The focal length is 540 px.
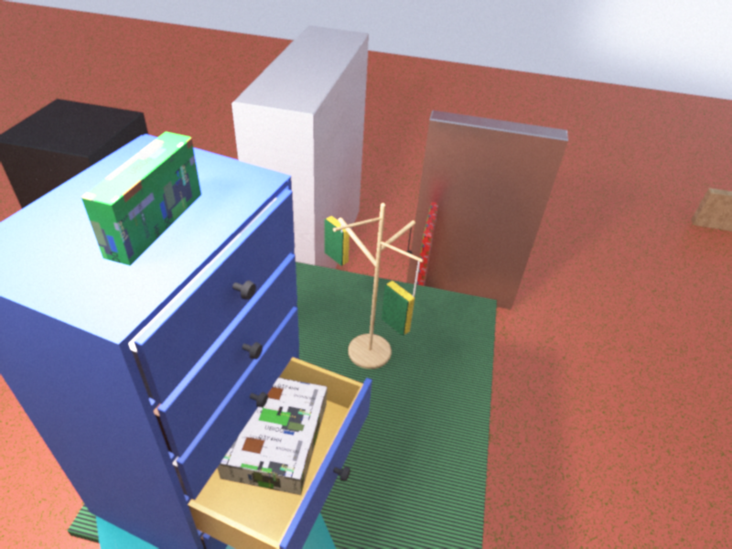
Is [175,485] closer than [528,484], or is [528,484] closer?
[175,485]

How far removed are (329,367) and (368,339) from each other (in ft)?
0.441

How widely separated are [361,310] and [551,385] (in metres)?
1.073

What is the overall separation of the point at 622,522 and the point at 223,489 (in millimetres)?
1457

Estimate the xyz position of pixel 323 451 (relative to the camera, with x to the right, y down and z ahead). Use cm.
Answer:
(-8.5, 35.3, 107.3)

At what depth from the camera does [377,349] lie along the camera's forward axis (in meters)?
1.450

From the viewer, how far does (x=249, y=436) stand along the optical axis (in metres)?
1.019

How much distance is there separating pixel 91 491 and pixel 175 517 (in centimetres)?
22.0

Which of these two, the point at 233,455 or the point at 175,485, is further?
the point at 233,455

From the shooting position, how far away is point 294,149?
1.884m

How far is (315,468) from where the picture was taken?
104.6cm

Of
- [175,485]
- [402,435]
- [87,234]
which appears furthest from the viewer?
[402,435]

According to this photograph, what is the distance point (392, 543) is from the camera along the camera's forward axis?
1092 mm

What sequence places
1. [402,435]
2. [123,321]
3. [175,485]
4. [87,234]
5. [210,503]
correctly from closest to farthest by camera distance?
1. [123,321]
2. [87,234]
3. [175,485]
4. [210,503]
5. [402,435]

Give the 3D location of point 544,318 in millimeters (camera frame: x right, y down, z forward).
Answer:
(836, 207, 2511)

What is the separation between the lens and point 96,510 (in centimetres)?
106.7

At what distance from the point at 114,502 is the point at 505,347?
175.6cm

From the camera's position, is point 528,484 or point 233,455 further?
point 528,484

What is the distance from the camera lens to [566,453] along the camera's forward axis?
78.55 inches

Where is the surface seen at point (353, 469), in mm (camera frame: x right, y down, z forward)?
(-28, 438, 1205)

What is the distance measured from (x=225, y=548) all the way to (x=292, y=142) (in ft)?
4.222

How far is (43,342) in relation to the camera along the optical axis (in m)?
0.661

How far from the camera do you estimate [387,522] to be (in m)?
1.122
